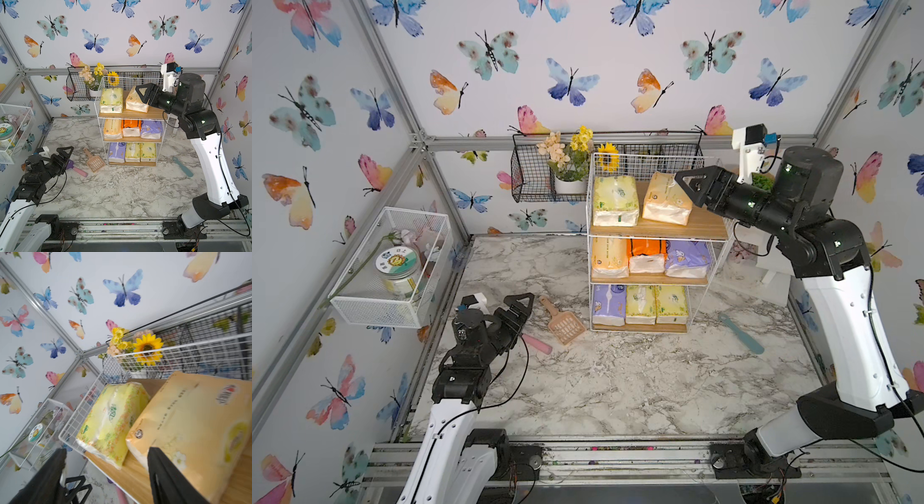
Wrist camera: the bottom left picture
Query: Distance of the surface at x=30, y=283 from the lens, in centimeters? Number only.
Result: 57.3
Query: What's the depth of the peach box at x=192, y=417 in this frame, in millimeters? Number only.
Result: 161
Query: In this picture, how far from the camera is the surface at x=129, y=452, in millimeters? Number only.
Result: 228
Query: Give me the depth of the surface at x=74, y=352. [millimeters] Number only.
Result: 812
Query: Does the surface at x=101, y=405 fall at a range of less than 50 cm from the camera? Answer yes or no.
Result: yes
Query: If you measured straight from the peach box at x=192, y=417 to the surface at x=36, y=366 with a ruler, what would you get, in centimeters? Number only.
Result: 73.7
